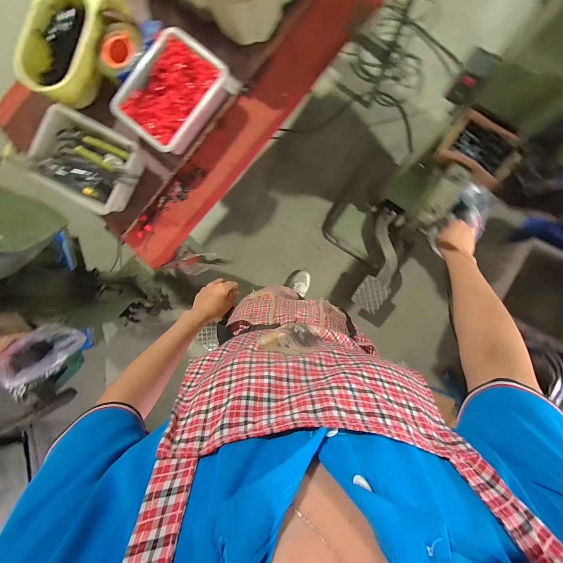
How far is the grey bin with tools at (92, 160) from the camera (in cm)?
62.2
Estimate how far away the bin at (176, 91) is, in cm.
61.3
